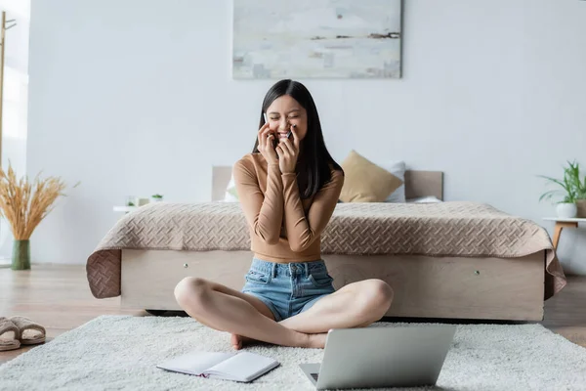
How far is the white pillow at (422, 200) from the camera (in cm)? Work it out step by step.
Edge pixels: (406, 200), (442, 200)
Actual size: about 23.9 cm
Apparent size = 442 - 406 = 36 px
Focal length: about 610 px
Distance = focal length * actual size / apparent size = 610 * 23.9 / 36 = 405.0 cm
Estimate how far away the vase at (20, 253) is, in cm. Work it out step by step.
Edge pixels: (21, 239), (20, 270)
Actual size: about 20.7 cm
Apparent size = sqrt((21 - 20)^2 + (270 - 239)^2) = 31 px
Distance = focal length * actual size / apparent size = 610 * 20.7 / 31 = 407.3 cm
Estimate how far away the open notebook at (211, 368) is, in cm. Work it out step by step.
Edge pixels: (156, 365), (279, 365)
Actual size: about 33.9 cm
Apparent size = 279 - 156 = 123 px
Distance = focal length * actual size / apparent size = 610 * 33.9 / 123 = 168.1 cm
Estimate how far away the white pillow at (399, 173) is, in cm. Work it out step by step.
Edge pixels: (393, 162), (396, 202)
Actual size: about 27.9 cm
Apparent size = sqrt((396 - 393)^2 + (202 - 162)^2) = 40 px
Distance = focal length * actual size / apparent size = 610 * 27.9 / 40 = 425.5 cm
